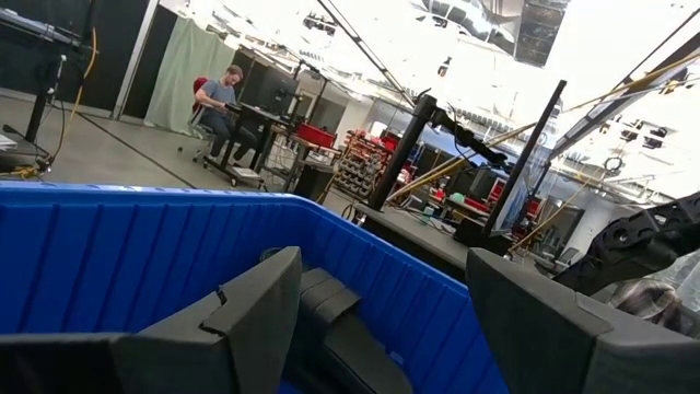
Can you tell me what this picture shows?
It shows a tilted view of a workshop or lab from a gripper over a blue bin with dark objects inside, with a person sitting at a desk in the background.
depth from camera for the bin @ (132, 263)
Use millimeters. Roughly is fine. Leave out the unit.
336
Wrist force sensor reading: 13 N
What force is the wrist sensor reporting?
The wrist force sensor reports 13 N.
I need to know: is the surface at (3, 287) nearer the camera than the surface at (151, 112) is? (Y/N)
Y
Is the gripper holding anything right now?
No, its fingers are spread apart and nothing appears to be held between them.
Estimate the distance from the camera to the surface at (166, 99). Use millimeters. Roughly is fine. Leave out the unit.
4028
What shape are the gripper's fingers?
They are chunky and angular, with flat faces and straight edges.
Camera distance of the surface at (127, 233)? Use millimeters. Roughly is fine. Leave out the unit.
319
